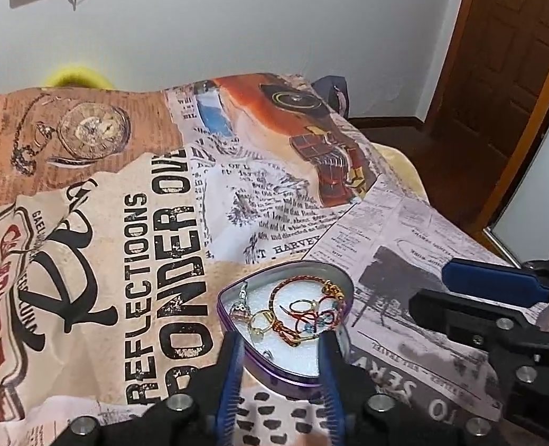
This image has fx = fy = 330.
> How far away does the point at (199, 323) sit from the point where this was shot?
23.1 cm.
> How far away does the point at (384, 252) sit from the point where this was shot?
30.1 cm.
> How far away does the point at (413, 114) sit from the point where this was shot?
206.3 cm.
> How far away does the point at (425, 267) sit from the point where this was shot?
28.8 cm.
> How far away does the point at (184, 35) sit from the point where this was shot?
113.7 cm.
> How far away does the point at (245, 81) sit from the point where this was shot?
69.8 cm.
